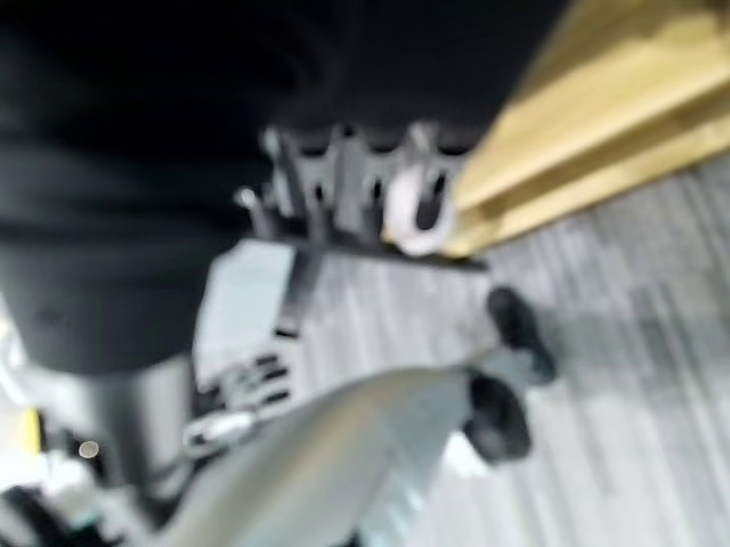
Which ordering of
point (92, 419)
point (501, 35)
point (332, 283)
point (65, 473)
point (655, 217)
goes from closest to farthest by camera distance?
point (501, 35) < point (92, 419) < point (65, 473) < point (655, 217) < point (332, 283)

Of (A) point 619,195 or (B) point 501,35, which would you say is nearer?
(B) point 501,35

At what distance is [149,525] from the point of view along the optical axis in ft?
0.662

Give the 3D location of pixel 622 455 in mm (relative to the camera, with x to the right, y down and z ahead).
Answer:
(407, 244, 534)

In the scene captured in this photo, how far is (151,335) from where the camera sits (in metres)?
0.124

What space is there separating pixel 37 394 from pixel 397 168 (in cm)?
16.8

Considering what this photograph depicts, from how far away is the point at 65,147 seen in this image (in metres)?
0.074

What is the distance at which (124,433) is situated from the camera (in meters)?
0.136

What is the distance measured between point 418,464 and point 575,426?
474 mm

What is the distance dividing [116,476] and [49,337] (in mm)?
97

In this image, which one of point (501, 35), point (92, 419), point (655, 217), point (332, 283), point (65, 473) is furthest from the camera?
point (332, 283)

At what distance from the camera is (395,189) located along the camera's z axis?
183 millimetres

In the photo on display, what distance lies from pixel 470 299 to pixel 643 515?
40.7 centimetres

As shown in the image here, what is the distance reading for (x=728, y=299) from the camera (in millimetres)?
457

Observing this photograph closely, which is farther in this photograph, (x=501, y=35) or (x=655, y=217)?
(x=655, y=217)

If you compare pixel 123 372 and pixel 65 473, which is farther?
pixel 65 473

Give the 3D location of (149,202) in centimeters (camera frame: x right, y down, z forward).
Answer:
(-4.9, -2.2, 8.9)

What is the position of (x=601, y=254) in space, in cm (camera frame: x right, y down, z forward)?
(39.0, -5.6, 55.5)

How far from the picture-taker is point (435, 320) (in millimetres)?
750

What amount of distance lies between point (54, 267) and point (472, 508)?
810 millimetres

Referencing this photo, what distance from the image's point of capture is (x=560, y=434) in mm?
598

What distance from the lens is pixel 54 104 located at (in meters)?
0.068
